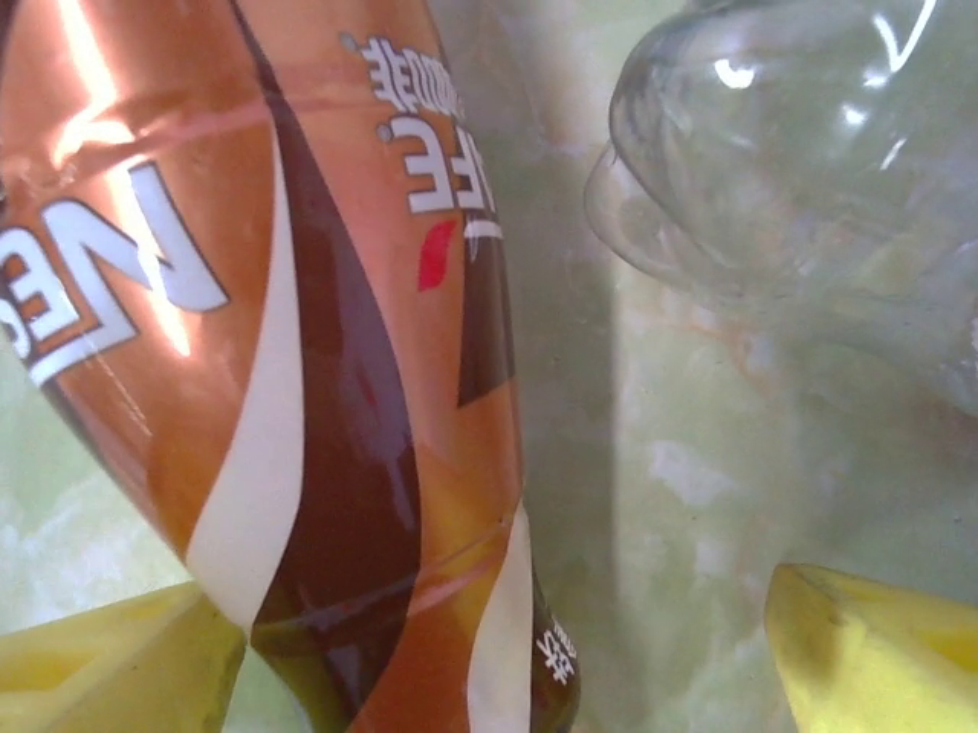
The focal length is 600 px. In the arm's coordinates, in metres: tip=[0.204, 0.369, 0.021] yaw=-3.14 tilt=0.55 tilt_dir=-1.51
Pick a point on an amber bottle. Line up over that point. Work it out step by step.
Amber bottle: pixel (307, 384)
Where the gripper would land: (504, 600)
Error right in the picture ≈ -0.016 m
Error up in the picture ≈ 0.031 m
Picture right, in the arm's axes = (cos(yaw), sin(yaw)) = (cos(-3.14), sin(-3.14)) = (-1.000, -0.002)
Picture up, in the arm's axes = (-sin(yaw), cos(yaw)) = (0.002, -1.000)
Move = error right * picture right + error up * picture up = -0.016 * (-1.000, -0.002) + 0.031 * (0.002, -1.000) = (0.016, -0.031) m
New position = tip + move = (0.204, 0.369) + (0.016, -0.031) = (0.220, 0.338) m
Length of the move = sqrt(0.016^2 + (-0.031)^2) = 0.035 m
Lined up before the move (within 0.02 m)? 0.035 >= 0.02, so no
